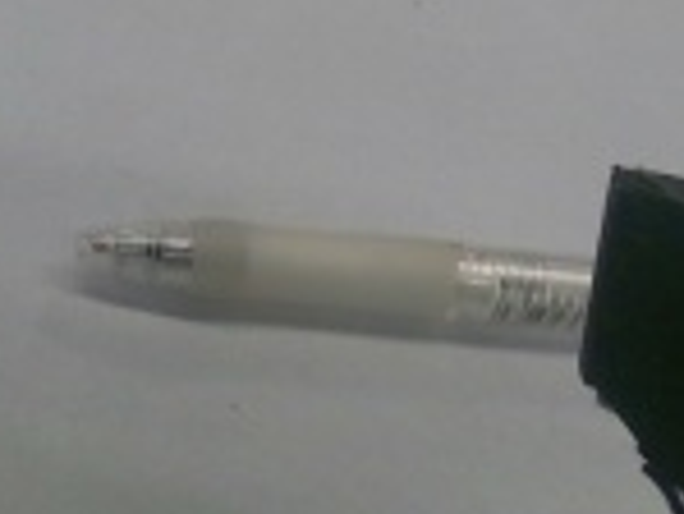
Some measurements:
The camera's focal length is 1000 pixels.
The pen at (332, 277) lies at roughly 5.8 inches from the camera.
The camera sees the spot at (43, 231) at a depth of 5.8 inches.
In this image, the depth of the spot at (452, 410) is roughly 6.0 inches.
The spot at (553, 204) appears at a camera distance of 7.2 inches.
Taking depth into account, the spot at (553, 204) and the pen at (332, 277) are 2.1 inches apart.
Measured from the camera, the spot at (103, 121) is 6.5 inches away.
